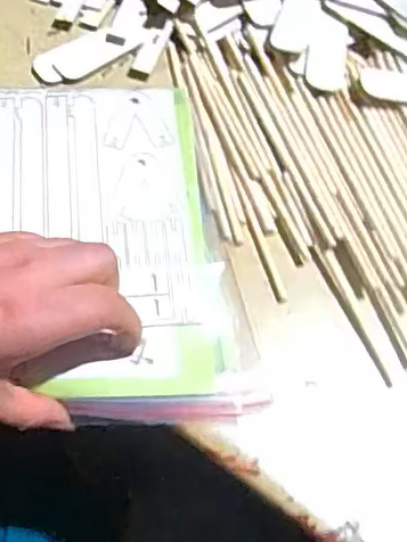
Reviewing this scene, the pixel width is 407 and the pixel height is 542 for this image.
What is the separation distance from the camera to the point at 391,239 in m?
0.426

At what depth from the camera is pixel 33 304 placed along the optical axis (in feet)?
1.002

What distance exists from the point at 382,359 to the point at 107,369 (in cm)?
16.5

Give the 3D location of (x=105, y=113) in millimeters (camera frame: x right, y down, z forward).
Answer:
(-69, -111, 445)

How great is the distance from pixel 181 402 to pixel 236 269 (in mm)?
95

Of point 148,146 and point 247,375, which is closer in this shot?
point 247,375

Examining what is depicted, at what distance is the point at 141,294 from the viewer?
15.20 inches

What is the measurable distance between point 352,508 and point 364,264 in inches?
5.75

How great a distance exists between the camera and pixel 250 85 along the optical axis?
0.471 meters

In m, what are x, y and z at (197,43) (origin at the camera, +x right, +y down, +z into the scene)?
(-0.005, -0.173, 0.489)

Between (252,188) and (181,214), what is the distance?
0.053 metres

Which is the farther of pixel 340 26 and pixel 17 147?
pixel 340 26

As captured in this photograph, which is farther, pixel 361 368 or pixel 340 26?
pixel 340 26

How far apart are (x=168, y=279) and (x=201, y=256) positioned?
0.028 m

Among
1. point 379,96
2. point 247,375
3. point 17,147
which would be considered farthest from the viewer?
point 379,96

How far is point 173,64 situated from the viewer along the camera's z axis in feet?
1.577

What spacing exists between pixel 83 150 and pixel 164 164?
56 millimetres

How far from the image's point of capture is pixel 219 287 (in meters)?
0.402

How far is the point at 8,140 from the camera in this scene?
0.428m

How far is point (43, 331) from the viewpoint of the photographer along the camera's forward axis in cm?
30.6

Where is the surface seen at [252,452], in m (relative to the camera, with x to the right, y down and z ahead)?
(0.026, 0.099, 0.360)

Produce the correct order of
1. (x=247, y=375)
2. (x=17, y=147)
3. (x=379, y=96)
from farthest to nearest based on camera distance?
(x=379, y=96) → (x=17, y=147) → (x=247, y=375)

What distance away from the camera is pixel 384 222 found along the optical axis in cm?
43.1
